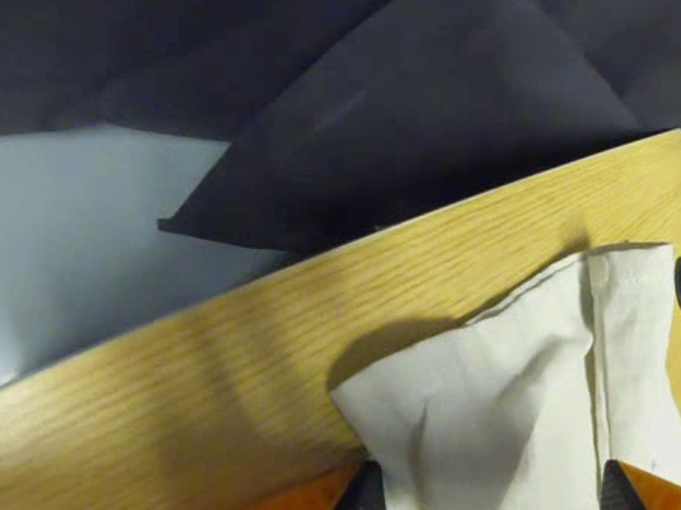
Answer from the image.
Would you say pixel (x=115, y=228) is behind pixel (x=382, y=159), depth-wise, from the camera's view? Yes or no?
yes
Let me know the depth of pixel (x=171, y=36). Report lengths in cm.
about 33.0 cm
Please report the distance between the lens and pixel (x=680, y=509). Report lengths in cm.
about 8.1 cm
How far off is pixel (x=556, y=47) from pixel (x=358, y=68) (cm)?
about 15.9 cm
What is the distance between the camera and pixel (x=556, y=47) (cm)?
about 31.8 cm
